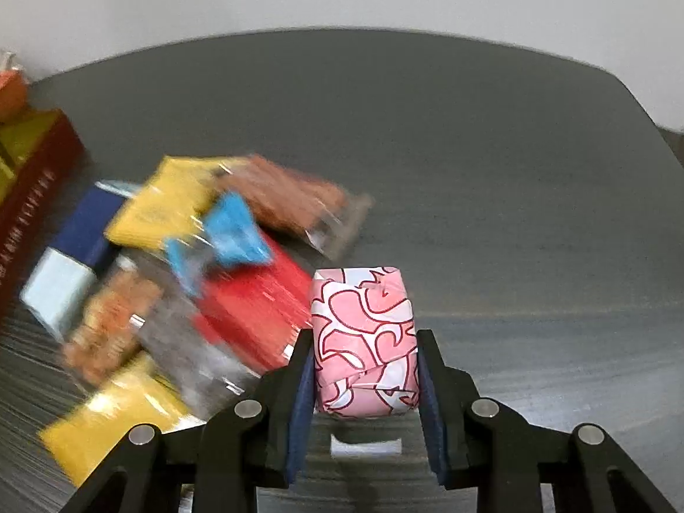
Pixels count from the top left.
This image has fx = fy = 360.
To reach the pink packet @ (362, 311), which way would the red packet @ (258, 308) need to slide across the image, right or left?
right
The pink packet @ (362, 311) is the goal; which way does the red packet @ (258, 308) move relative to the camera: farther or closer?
closer
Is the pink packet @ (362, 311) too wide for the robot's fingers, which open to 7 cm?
nope
